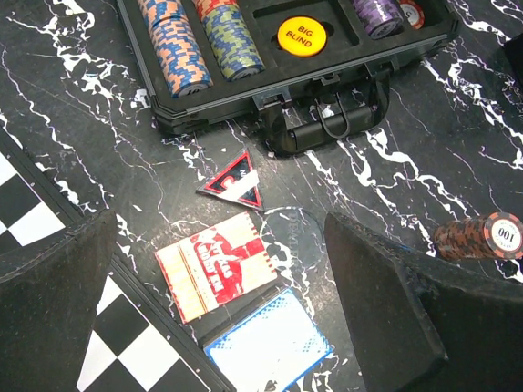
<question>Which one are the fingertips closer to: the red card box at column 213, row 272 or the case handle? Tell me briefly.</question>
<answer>the red card box</answer>
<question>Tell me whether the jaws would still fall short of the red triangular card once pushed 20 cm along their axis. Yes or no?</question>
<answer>no</answer>
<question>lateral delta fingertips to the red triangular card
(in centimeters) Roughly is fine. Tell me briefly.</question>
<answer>About 1 cm to the right.</answer>
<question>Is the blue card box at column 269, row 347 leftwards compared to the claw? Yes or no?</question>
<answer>no</answer>
